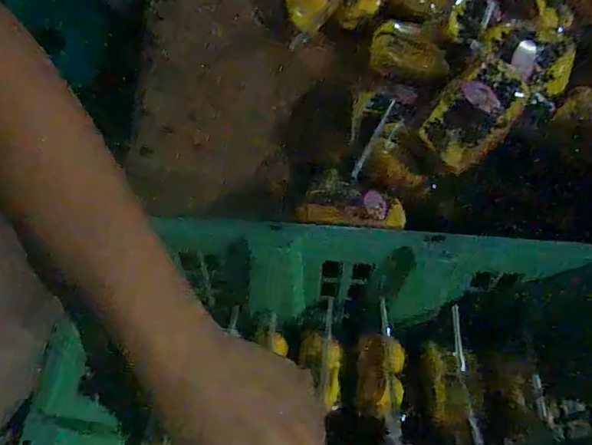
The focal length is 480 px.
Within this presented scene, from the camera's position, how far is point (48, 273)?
302 mm

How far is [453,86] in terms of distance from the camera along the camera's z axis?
44.8 cm

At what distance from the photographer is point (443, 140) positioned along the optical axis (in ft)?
1.435

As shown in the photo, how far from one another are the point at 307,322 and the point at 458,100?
24.7 centimetres

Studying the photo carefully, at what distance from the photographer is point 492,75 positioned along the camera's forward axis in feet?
1.456

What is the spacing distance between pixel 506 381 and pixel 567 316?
69 millimetres

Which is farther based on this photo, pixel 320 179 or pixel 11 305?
pixel 320 179

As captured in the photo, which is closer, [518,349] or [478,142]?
[518,349]

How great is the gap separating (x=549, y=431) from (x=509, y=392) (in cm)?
3.9

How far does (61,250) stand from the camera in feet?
1.000

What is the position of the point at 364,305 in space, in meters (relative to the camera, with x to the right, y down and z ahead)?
(0.059, 0.072, 0.410)

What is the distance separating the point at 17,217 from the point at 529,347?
377mm

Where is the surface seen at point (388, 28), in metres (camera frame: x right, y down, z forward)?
(0.108, -0.227, 0.556)

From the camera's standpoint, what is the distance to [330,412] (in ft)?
1.232

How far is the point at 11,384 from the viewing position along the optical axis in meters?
0.283

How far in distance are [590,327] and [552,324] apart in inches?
1.05

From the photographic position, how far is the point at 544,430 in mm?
368

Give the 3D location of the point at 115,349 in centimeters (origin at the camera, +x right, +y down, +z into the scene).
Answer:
(-12.1, 8.5, 31.9)

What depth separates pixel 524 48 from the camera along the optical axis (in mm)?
487

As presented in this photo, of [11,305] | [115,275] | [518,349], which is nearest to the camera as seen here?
[11,305]

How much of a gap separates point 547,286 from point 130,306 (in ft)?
1.020

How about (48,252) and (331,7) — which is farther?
(331,7)

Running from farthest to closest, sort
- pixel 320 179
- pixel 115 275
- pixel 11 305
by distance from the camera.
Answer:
pixel 320 179
pixel 115 275
pixel 11 305
